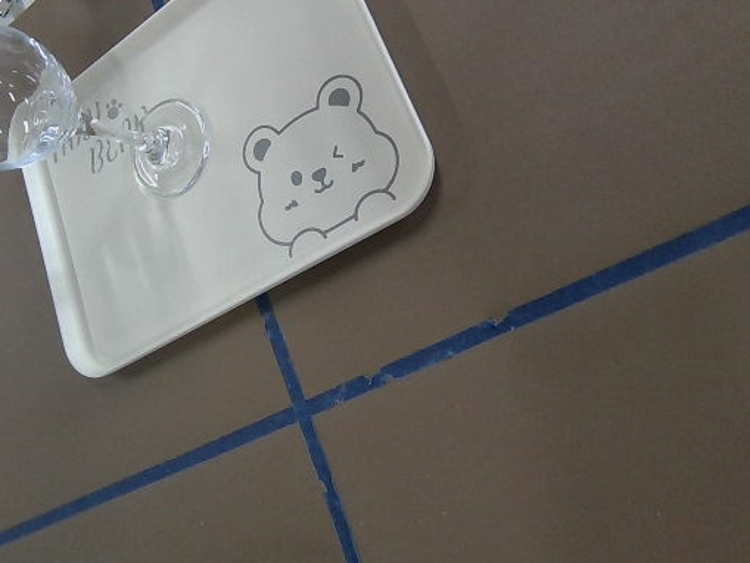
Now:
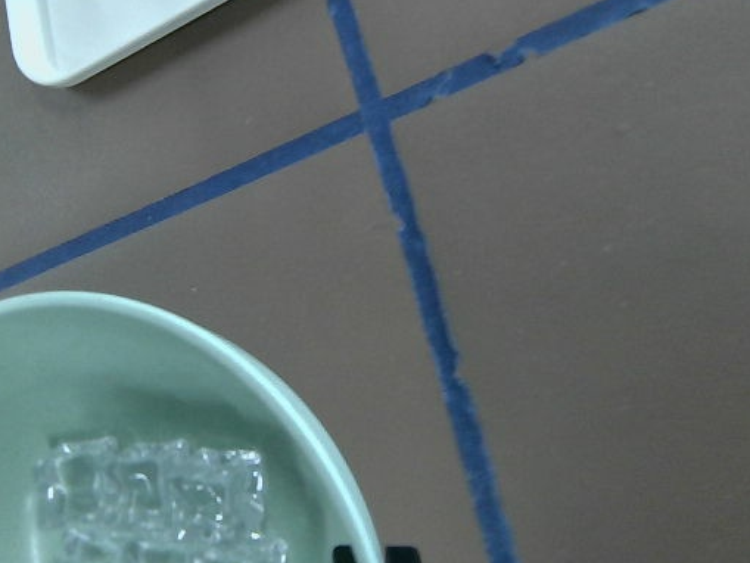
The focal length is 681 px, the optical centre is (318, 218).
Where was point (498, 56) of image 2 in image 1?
[370, 379]
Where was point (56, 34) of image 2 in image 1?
[93, 332]
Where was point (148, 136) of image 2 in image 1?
[161, 411]
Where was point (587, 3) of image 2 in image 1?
[418, 348]
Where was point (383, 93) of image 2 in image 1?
[305, 396]
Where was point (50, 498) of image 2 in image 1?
out of view
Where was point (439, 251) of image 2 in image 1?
[348, 507]
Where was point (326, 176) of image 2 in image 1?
[276, 450]
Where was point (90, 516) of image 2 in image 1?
out of view
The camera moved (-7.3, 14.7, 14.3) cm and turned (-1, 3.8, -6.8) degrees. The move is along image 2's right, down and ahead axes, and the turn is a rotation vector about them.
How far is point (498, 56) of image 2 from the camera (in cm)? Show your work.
Match in image 1: (370, 379)
Lens distortion: small
Without the rotation = (370, 379) rotated by (1, -3.8, 6.8) degrees = (306, 369)
Parallax in y = 369 − 56 = 313 px
Pixels from centre = 369 − 218 = 151 px
Depth = (focal length × move down − pixels from centre × move ahead) ÷ parallax = (681 × 14.7 − 151 × 14.3) ÷ 313 = (10010.7 − 2159.3) ÷ 313 = 7851.4 ÷ 313 = 25.1 cm
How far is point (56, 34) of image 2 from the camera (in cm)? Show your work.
Match in image 1: (93, 332)
Lens distortion: small
Without the rotation = (93, 332) rotated by (1, -3.8, 6.8) degrees = (31, 292)
Parallax in y = 292 − 34 = 258 px
Pixels from centre = 292 − 218 = 74 px
Depth = (focal length × move down − pixels from centre × move ahead) ÷ parallax = (681 × 14.7 − 74 × 14.3) ÷ 258 = (10010.7 − 1058.2) ÷ 258 = 8952.5 ÷ 258 = 34.7 cm
